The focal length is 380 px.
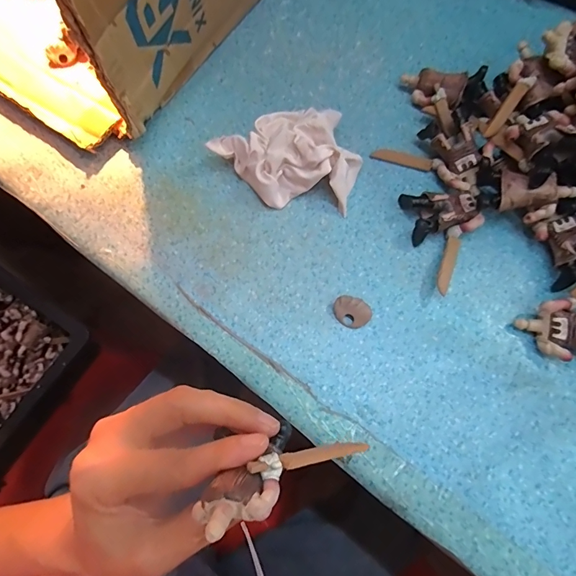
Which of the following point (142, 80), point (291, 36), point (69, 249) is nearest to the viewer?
point (142, 80)

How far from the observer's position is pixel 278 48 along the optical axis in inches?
12.64

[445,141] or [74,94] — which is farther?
[74,94]

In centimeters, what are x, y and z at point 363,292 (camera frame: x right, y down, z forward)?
(5.1, 0.3, 25.6)

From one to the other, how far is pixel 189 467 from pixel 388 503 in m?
0.127

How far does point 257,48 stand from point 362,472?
0.334m

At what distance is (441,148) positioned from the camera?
26.6 centimetres

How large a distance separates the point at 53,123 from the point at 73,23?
118 millimetres

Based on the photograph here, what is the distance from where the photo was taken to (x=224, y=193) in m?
0.281

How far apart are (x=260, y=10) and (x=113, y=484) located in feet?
1.225

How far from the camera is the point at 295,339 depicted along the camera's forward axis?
0.247m

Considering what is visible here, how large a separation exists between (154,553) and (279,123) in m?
0.261

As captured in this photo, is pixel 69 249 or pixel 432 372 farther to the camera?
pixel 69 249

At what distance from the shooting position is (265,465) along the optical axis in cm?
15.8

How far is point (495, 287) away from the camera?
255 mm

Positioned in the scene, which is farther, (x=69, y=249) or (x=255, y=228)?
(x=69, y=249)

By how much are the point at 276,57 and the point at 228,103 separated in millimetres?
61

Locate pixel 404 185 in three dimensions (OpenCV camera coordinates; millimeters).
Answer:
(86, -76, 279)

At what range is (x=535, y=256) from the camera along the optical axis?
261 mm

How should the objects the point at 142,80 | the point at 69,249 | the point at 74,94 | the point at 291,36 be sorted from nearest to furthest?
the point at 142,80 < the point at 74,94 < the point at 291,36 < the point at 69,249

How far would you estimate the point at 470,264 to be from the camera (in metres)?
0.260

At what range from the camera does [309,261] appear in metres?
0.263

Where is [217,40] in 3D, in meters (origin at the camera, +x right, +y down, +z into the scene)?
(-0.059, -0.207, 0.316)
